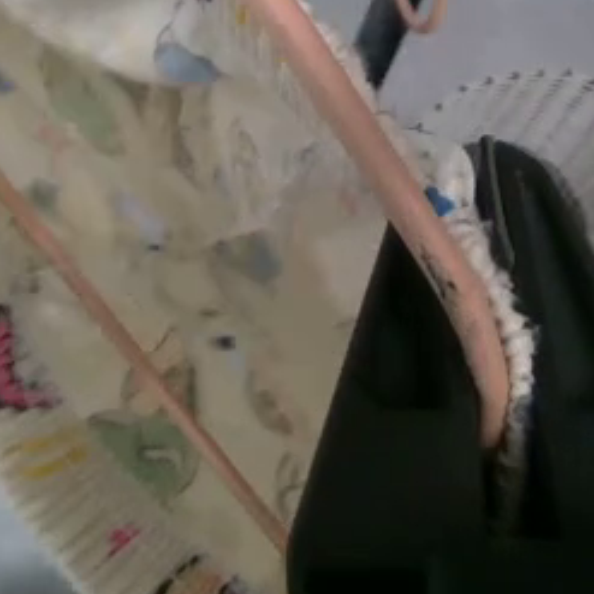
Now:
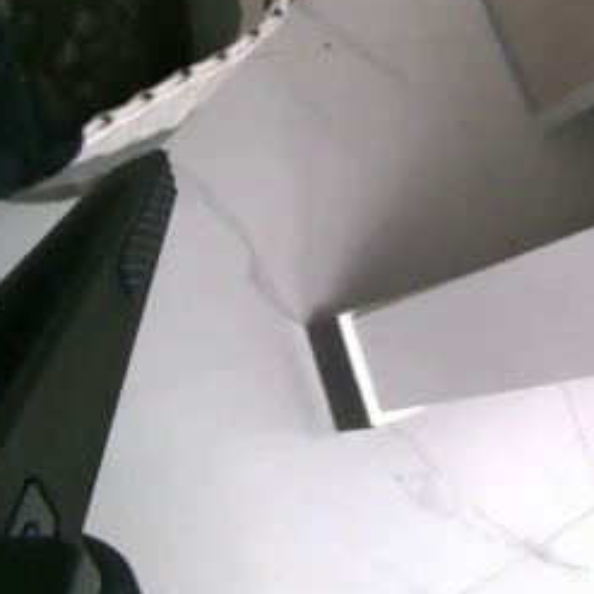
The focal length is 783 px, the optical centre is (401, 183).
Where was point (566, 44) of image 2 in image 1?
out of view
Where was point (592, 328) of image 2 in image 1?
out of view
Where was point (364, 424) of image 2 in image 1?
out of view
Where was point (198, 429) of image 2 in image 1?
out of view
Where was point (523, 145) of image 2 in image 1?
out of view
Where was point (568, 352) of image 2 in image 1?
out of view
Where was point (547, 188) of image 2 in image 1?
out of view
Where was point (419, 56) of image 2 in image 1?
out of view
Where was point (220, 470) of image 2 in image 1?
out of view
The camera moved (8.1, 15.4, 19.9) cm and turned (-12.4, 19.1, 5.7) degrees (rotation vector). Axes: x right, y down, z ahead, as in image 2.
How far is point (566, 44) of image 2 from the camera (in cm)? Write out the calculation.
In image 1: out of view, so can't triangulate
Estimated depth ≈ 136.0 cm
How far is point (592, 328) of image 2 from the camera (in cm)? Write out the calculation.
In image 1: out of view, so can't triangulate
Estimated depth ≈ 68.3 cm
